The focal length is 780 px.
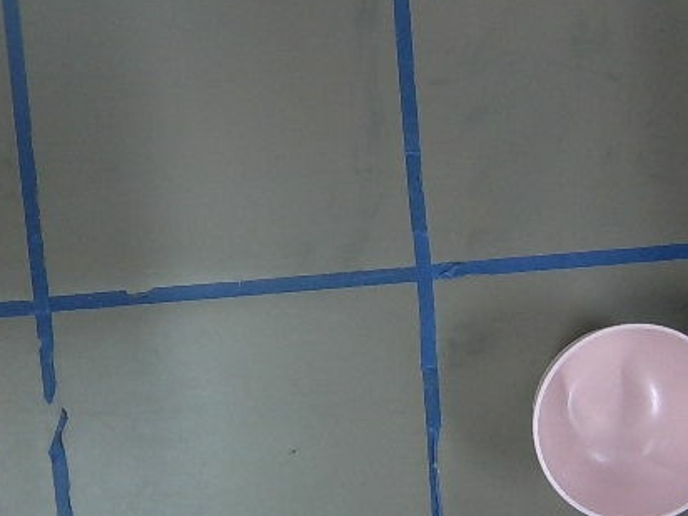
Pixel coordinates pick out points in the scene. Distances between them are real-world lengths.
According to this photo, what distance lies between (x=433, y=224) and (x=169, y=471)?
0.234 meters

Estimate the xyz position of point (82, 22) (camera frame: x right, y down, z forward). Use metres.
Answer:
(-0.163, -0.147, 0.498)

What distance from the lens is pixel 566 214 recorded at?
49.3 centimetres

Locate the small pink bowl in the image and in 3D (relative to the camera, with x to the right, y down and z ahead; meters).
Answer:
[637,423], at (0.190, 0.108, 0.493)

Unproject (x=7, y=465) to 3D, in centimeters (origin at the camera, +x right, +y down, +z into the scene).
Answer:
(-21.7, 13.4, 50.9)

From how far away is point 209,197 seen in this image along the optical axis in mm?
500

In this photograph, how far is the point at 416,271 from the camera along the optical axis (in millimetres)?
498

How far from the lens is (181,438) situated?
1.658 ft

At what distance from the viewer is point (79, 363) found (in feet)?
1.659

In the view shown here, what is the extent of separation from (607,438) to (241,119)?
31.3 centimetres

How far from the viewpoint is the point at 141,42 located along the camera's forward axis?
19.57 inches

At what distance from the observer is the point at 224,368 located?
0.503 metres

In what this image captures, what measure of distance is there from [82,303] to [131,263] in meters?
0.040

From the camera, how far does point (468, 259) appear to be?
0.496 m
